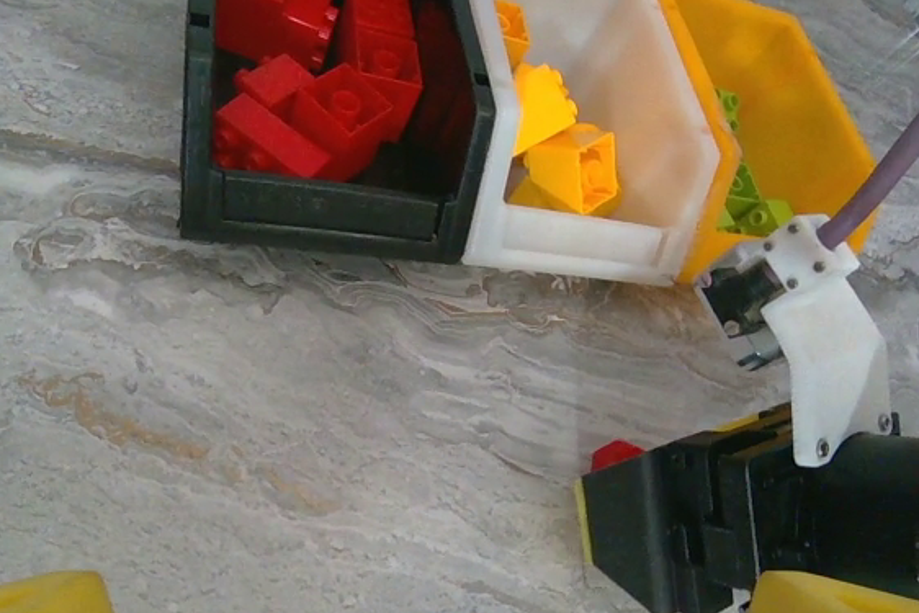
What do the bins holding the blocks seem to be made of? Plastic
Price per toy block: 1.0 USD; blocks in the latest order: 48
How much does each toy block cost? Each toy block costs 1.0 USD.
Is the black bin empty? No, it isn't
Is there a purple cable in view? Yes, there is
How far away is the white bin located at (592, 58) from the hand's fingertips, in centimeters? That's about 38.6 cm.
